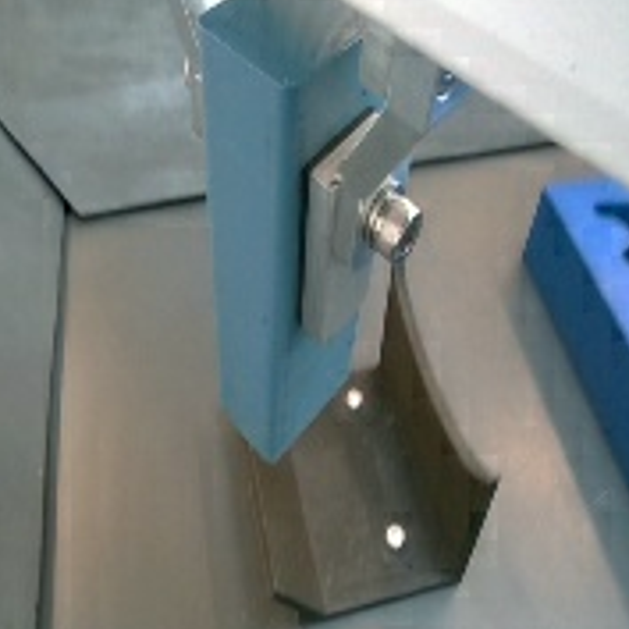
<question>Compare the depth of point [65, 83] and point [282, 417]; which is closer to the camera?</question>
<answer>point [282, 417]</answer>
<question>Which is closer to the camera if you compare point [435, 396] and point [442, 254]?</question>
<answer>point [435, 396]</answer>
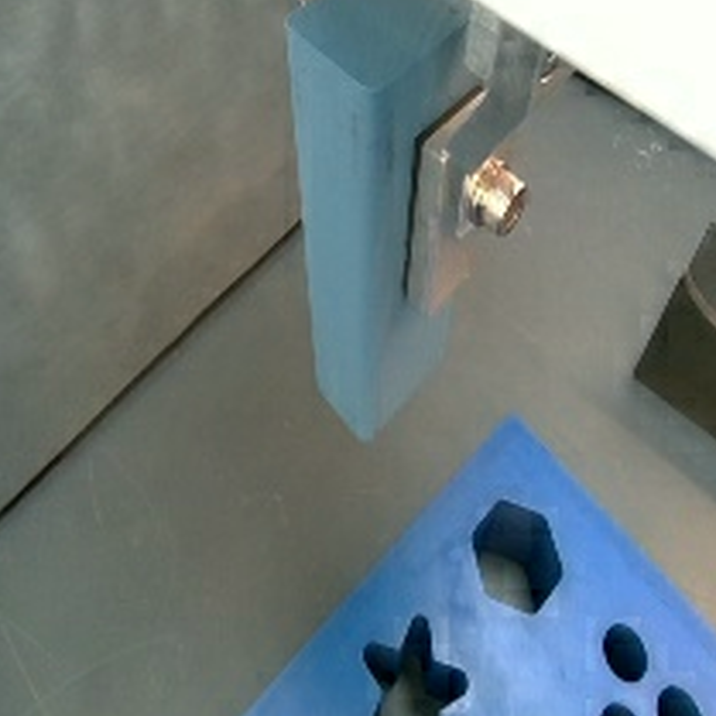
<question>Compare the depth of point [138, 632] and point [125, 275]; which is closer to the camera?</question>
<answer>point [138, 632]</answer>
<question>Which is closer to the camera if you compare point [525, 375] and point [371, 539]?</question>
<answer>point [371, 539]</answer>
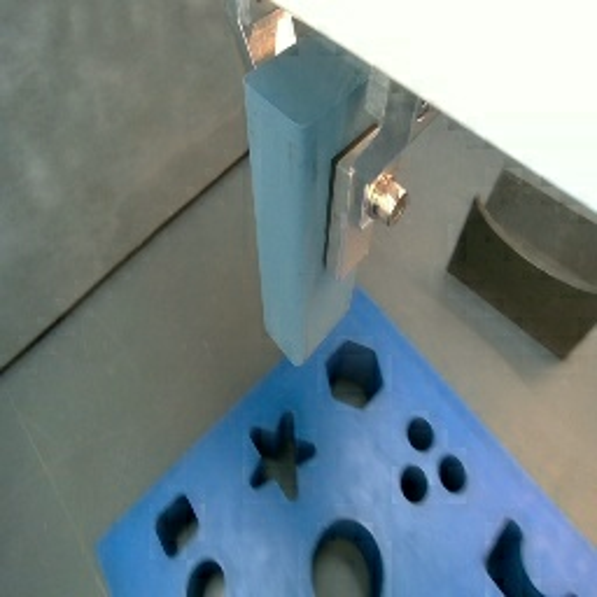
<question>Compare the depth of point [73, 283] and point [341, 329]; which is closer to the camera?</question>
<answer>point [341, 329]</answer>
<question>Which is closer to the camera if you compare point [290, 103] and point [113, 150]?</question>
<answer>point [290, 103]</answer>
